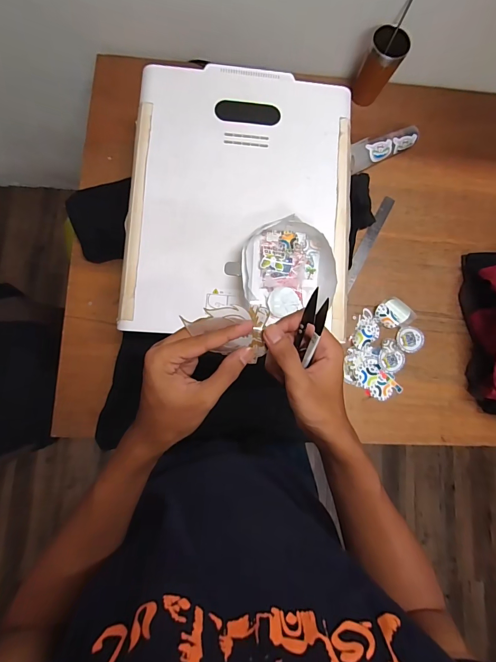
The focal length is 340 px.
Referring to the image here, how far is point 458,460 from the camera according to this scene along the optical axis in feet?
5.211

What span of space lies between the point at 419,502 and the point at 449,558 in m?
0.274

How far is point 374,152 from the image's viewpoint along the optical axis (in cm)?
77.3

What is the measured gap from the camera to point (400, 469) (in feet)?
5.073

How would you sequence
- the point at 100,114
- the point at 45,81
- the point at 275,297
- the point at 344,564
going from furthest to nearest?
the point at 45,81
the point at 100,114
the point at 275,297
the point at 344,564

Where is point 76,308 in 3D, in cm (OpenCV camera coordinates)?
(-36.5, -5.0, 71.2)

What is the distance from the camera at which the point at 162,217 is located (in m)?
0.593

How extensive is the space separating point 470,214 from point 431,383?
426mm

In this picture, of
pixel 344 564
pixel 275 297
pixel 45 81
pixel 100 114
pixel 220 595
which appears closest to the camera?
pixel 220 595

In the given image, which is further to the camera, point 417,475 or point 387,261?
point 417,475

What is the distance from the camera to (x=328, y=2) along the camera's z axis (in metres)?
0.899

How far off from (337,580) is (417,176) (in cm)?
85.9

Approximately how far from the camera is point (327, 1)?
90.1cm

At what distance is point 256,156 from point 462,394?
684 mm

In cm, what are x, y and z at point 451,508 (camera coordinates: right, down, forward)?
(92.0, 79.5, 157.7)

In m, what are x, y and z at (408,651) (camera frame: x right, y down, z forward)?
(0.116, 0.230, 0.257)

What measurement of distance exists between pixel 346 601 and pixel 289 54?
1.293m

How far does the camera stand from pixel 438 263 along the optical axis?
821mm

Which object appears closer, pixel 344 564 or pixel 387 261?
pixel 344 564

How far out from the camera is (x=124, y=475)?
319 millimetres

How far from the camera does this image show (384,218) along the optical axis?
0.808 m

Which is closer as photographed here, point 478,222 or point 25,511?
point 478,222

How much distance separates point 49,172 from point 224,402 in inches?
59.62
